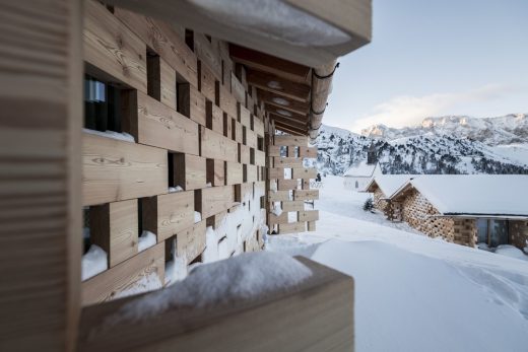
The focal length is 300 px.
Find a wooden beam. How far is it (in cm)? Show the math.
Location: (270, 64)
Edges: (229, 50), (310, 77)
Apparent span = √((310 − 229)² + (77 − 50)²) = 85 px
Physical span ≈ 85.0 cm
Depth = focal length × physical span / apparent span = 300 × 85.0 / 85 = 300.0 cm
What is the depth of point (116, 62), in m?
1.396
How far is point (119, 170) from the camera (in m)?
1.407
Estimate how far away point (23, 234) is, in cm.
63.5
